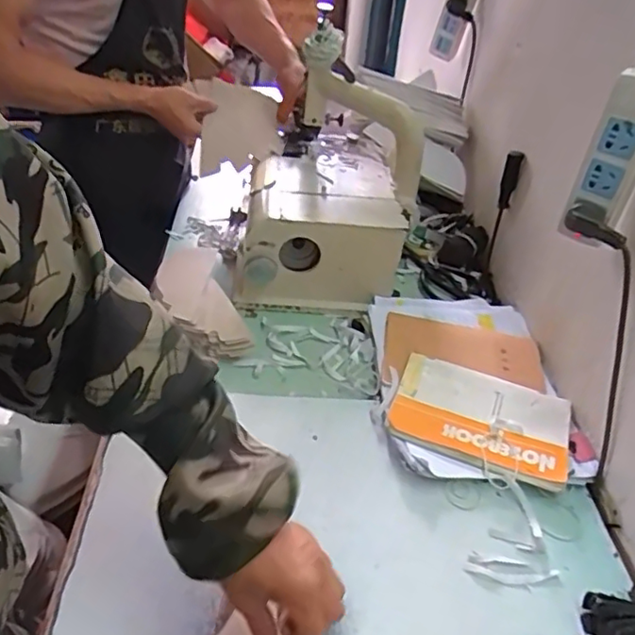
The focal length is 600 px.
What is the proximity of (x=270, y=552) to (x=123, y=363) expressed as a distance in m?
0.166

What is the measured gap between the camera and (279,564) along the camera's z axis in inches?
16.15

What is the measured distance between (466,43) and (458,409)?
74.2 cm

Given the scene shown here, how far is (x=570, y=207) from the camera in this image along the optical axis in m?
0.666

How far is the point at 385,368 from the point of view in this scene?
77.6 centimetres

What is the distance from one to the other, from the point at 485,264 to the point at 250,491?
729mm

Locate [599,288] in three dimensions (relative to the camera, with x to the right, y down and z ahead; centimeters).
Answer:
(38.1, -3.9, 83.1)

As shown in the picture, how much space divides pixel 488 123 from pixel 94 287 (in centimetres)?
102.1

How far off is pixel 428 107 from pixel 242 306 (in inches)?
21.64

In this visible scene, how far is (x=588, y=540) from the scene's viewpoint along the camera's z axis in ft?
2.054

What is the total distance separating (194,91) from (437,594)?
833 mm

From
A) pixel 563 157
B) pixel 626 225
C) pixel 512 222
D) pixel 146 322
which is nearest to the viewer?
pixel 146 322

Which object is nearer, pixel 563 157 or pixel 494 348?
pixel 494 348

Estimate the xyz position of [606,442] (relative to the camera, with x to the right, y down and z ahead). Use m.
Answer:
(0.317, 0.139, 0.671)

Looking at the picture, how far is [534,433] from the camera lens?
700mm

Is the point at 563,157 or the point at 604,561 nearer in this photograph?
the point at 604,561

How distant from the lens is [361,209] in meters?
0.865

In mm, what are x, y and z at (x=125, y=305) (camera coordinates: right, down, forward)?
(-133, -8, 412)

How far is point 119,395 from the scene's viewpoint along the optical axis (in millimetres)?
401

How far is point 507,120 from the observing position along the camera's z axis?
1151 mm

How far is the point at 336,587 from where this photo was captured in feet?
1.466

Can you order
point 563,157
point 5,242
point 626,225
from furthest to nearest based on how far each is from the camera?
point 563,157, point 626,225, point 5,242

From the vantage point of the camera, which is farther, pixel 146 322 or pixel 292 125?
pixel 292 125
